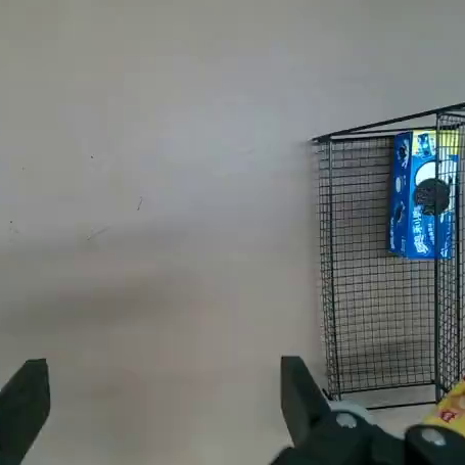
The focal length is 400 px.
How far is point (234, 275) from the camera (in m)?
0.599
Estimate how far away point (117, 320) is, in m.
0.602
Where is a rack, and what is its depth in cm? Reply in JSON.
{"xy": [379, 367], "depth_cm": 61.4}
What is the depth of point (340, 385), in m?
0.615
